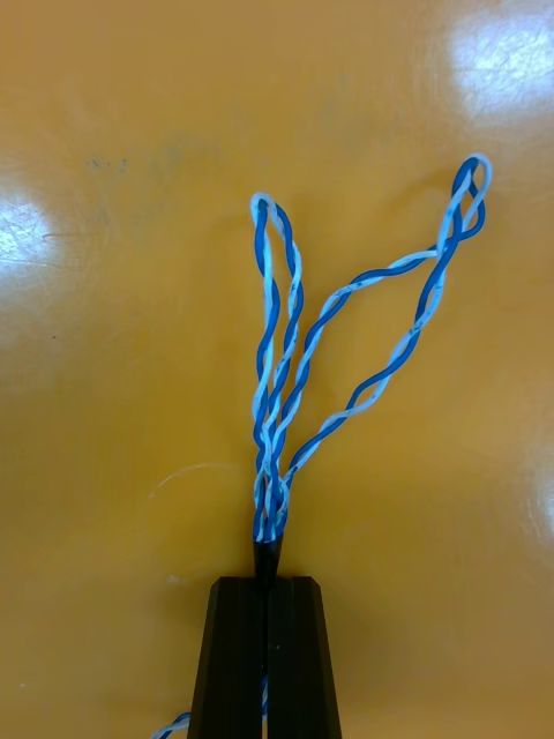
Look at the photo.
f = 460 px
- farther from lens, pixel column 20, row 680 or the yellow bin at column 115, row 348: pixel column 20, row 680
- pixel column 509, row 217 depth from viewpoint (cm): 7.5
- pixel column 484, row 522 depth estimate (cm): 9.2
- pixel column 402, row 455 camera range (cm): 8.8
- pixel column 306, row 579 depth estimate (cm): 9.5
